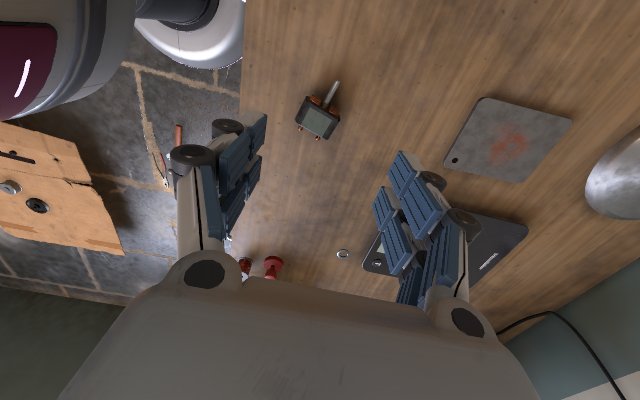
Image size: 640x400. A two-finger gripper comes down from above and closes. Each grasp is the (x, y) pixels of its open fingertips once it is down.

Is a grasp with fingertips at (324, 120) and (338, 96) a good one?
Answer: No

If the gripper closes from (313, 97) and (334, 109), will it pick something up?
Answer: No

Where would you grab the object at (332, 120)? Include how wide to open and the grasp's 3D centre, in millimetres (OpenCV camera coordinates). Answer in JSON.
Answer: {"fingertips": [[298, 88], [348, 119]], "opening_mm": 67, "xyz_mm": [5, -111, 273]}

